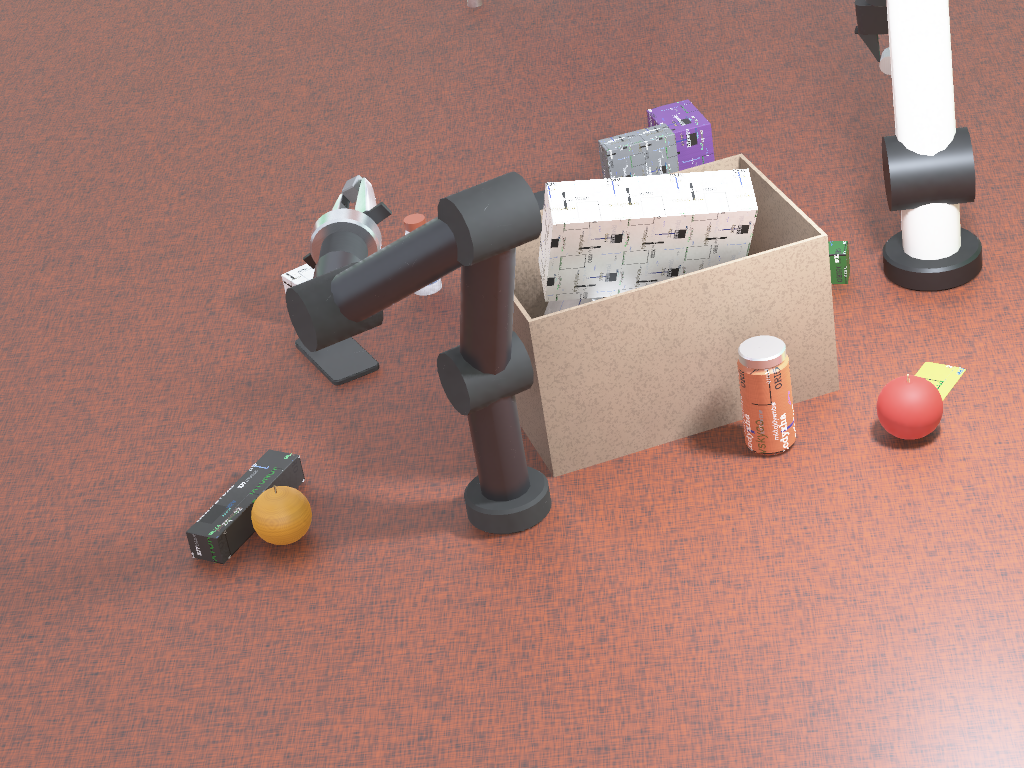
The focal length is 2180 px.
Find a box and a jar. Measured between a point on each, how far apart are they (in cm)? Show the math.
Box: at (641, 230), depth ~ 255.9 cm
Jar: at (766, 395), depth ~ 256.8 cm
Difference in the image plane ~ 24.4 cm
Depth difference = 256.8 - 255.9 = 0.9 cm
Straight-line distance = sqrt(difference in the image plane**2 + depth difference**2) = sqrt(24.4**2 + 0.9**2) = 24.4 cm
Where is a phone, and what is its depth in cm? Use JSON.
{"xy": [341, 361], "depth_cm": 293.9}
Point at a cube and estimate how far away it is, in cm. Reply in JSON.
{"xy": [352, 188], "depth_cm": 263.5}
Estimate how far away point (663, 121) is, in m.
3.070
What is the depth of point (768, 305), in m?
2.626
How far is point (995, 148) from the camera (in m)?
3.207
